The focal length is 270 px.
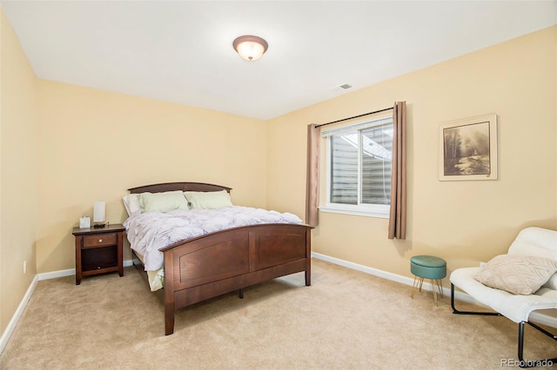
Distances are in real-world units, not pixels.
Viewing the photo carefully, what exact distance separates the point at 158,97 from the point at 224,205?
1888 mm

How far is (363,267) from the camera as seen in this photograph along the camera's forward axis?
3.55 m

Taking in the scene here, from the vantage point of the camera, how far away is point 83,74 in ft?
10.4

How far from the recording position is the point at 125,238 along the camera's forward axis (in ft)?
12.5

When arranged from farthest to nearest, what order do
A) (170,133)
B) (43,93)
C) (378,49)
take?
(170,133) → (43,93) → (378,49)

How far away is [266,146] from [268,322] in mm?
3657

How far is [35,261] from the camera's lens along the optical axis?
3197 millimetres

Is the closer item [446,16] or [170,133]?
[446,16]

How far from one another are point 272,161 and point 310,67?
7.90 ft

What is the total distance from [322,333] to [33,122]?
12.6 ft

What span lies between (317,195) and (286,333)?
7.74 feet

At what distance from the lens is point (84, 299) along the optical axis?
2.71 m

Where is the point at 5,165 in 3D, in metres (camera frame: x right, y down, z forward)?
(-2.10, -0.15, 2.05)

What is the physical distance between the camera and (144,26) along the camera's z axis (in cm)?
223

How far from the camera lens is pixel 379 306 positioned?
257 centimetres

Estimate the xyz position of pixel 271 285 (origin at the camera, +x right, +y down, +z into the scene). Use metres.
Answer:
(-0.09, 1.16, 3.10)

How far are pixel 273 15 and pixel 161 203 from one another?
2.68 m

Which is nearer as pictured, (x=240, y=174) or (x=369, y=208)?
(x=369, y=208)

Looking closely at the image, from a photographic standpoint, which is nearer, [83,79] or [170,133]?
[83,79]

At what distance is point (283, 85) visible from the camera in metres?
3.52

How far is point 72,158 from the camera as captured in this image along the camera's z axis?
11.4 ft

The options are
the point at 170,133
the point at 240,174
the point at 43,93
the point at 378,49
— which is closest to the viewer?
the point at 378,49

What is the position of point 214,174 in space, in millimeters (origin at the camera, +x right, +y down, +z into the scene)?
(-1124, -191, 4703)
